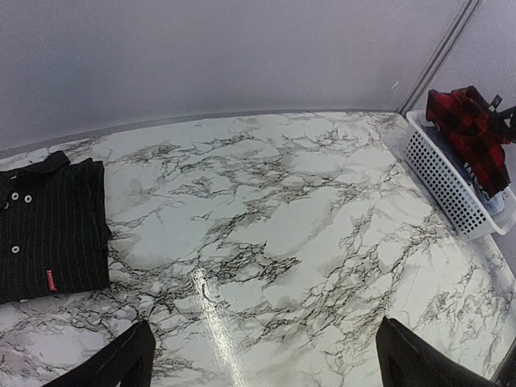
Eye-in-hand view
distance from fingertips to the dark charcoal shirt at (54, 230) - 13.2 in
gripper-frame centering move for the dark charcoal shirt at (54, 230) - left 10.8 in, then down 2.7 in
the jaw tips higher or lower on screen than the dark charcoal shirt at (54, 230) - lower
